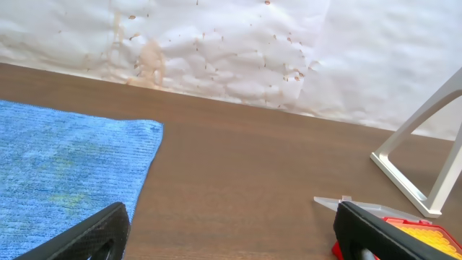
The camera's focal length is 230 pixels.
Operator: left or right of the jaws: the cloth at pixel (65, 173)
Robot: Left.
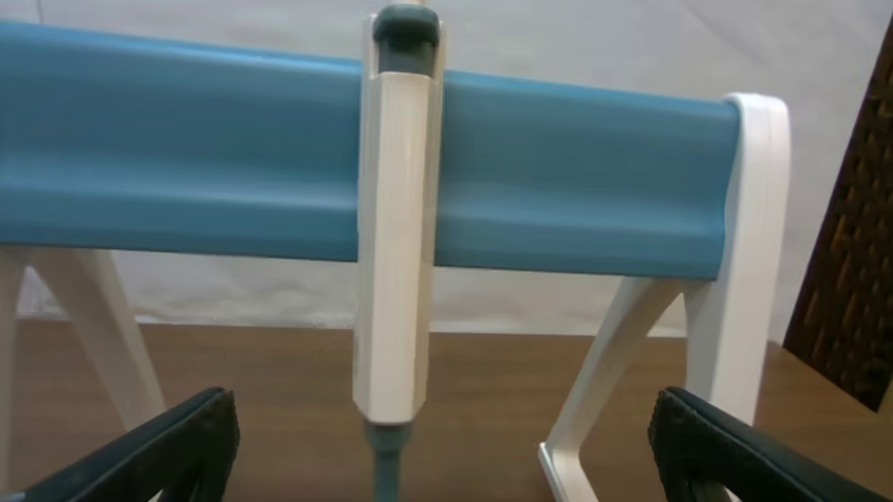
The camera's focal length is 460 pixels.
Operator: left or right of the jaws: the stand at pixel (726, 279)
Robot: Right.
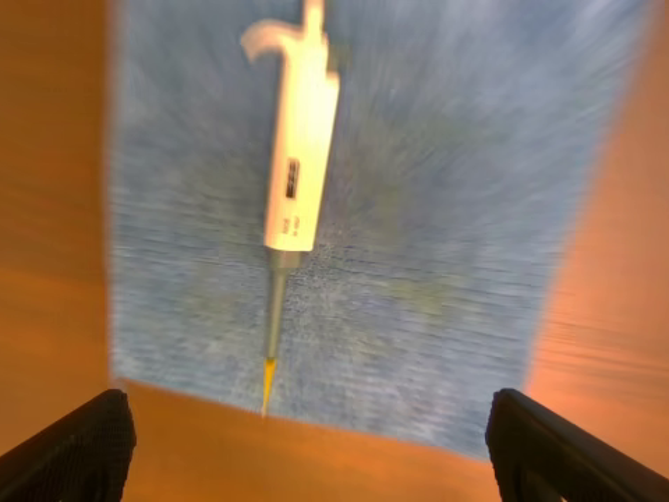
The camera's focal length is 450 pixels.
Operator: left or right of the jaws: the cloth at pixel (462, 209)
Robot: Right.
